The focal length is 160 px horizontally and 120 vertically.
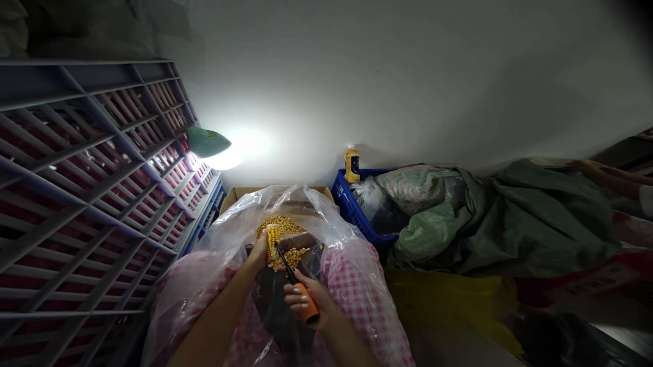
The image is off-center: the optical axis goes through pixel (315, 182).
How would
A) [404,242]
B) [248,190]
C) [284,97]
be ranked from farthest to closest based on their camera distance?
[248,190]
[284,97]
[404,242]

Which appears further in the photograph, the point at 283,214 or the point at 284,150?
the point at 283,214

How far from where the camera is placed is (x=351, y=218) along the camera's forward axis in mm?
646

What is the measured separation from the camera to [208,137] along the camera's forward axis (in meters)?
0.391

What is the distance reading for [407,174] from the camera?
0.645 metres

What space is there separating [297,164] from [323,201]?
35.0 cm

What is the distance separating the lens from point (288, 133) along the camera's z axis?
2.255ft

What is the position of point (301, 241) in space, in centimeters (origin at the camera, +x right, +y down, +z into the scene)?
(-5.0, 27.1, 55.5)

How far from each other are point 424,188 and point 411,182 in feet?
0.168

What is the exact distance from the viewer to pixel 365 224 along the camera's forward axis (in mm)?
533

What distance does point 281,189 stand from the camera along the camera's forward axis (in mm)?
670

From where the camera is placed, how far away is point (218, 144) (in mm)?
410

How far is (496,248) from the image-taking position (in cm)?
38.6

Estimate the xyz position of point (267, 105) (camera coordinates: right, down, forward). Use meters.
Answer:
(-0.189, -0.405, 0.632)

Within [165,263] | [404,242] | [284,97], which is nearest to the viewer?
[165,263]

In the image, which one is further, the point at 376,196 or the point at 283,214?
the point at 283,214

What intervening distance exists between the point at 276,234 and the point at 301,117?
1.982 feet

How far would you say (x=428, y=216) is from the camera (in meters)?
0.482

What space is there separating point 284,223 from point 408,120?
858mm

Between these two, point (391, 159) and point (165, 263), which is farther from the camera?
point (391, 159)

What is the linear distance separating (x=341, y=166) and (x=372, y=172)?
6.84 inches

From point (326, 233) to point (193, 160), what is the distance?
0.458 meters

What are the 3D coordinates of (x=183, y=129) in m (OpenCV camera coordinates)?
(-0.317, -0.173, 0.384)
